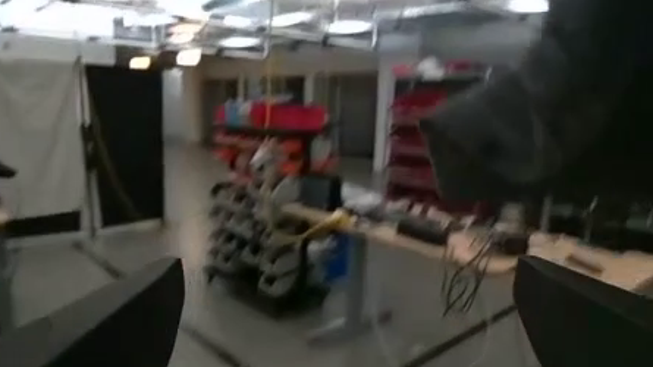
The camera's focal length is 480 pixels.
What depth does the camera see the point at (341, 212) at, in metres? Estimated at 2.77 m.
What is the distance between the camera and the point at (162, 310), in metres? Its depth is about 0.09 m.
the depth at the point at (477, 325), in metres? I'd estimate 3.30 m.
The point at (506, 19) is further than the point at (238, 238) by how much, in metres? The point at (506, 19) sits 1.85 m further back.
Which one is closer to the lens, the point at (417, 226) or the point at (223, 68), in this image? The point at (417, 226), by the look of it.
